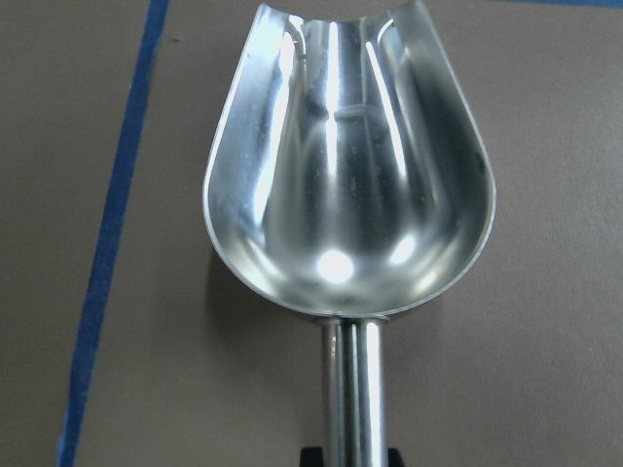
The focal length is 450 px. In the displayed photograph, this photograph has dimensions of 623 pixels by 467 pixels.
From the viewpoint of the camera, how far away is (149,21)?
0.224m

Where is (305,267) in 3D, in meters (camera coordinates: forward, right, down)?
(0.161, -0.003, 0.013)

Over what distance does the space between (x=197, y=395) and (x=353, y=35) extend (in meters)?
0.165

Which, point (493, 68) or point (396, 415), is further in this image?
point (493, 68)

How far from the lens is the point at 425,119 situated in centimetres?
17.9

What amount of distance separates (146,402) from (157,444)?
1.7 centimetres

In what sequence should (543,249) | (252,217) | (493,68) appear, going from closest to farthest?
(252,217), (543,249), (493,68)

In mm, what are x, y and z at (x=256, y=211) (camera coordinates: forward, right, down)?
(166, -21, -8)

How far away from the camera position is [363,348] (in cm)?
12.7

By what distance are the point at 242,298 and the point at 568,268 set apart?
0.137 meters

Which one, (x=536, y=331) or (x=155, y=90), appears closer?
(x=536, y=331)

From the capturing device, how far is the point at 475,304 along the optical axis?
186 millimetres

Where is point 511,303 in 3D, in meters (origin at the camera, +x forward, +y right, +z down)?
(0.185, 0.082, 0.029)

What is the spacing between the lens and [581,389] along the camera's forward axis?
17.7 centimetres

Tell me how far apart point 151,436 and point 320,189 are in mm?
119

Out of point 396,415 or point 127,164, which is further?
point 127,164

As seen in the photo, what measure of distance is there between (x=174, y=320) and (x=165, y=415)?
38mm

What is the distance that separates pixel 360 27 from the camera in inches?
7.69

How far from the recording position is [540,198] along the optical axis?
0.640ft

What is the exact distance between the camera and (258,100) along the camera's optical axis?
0.180m

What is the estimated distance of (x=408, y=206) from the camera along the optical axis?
0.169 meters

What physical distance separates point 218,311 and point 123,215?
0.062m

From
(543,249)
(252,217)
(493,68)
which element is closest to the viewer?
(252,217)
